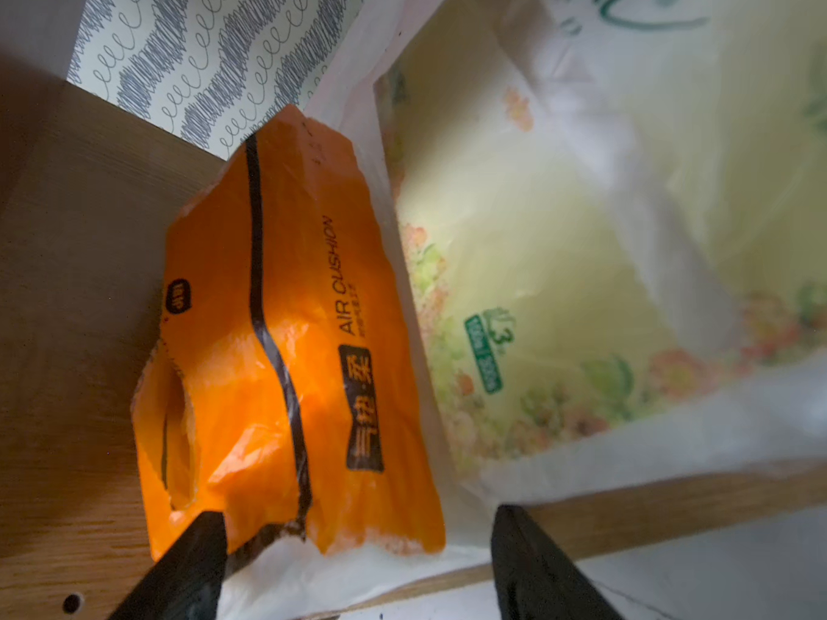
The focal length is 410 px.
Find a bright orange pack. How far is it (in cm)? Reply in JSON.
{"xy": [277, 427], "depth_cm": 9.9}
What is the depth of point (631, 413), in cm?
6.1
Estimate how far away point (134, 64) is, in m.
0.355
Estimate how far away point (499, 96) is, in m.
0.087
